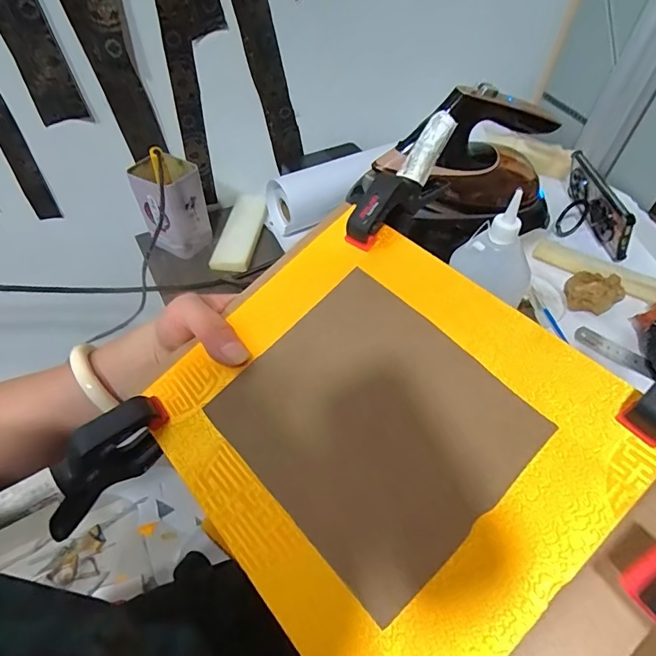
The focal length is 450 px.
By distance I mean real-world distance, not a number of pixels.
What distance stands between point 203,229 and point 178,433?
393mm

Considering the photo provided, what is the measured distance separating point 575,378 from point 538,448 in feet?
0.14

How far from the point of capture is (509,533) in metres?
0.21

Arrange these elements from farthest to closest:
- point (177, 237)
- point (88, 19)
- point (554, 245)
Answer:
point (554, 245), point (177, 237), point (88, 19)

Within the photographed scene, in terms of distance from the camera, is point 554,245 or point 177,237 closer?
point 177,237

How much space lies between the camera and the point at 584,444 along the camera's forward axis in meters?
0.22

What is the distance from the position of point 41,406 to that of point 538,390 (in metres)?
0.35

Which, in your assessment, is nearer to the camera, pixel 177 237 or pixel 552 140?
pixel 177 237

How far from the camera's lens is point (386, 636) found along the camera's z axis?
0.20m

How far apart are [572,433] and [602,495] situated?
30 mm

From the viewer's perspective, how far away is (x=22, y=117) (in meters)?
0.47

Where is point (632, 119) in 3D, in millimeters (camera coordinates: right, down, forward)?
(471, -324, 694)

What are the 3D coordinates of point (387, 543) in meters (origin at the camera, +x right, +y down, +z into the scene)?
(0.030, 0.108, 0.225)

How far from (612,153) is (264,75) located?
0.57 meters

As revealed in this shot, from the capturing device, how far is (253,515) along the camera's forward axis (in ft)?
0.81

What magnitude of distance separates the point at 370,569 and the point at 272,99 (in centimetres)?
58.2

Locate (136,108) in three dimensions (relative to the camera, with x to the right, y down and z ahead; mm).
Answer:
(-217, -249, 508)

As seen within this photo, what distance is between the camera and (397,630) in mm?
206

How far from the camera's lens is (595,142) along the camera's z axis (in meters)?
0.74

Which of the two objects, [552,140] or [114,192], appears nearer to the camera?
[114,192]

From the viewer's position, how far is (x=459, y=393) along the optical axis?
0.25m

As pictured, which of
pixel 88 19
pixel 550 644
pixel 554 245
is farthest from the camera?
pixel 554 245

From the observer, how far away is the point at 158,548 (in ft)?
3.32
